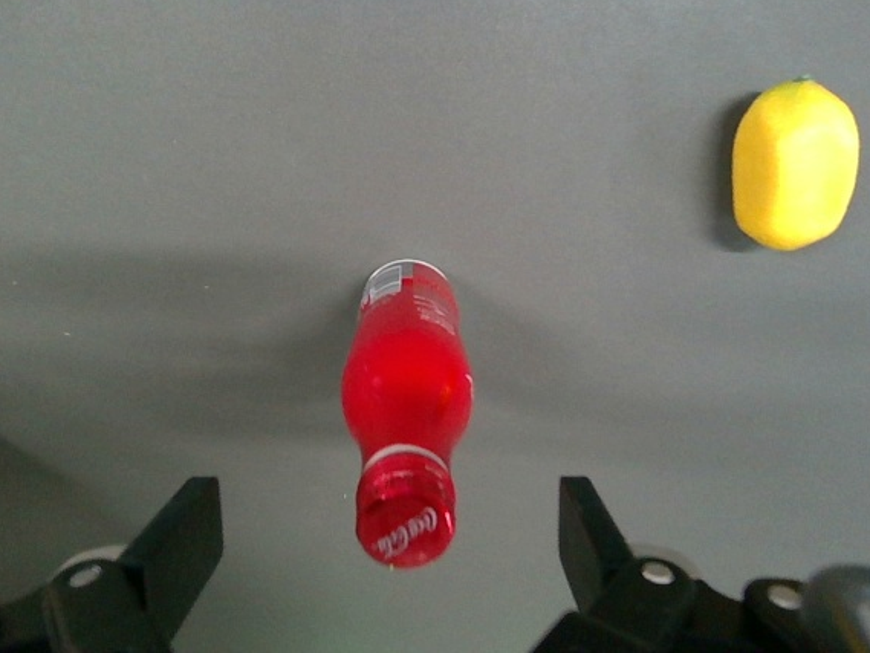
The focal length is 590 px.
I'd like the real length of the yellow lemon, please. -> I'd guess 8.2 centimetres.
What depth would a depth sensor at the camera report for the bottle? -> That's 20.4 centimetres.
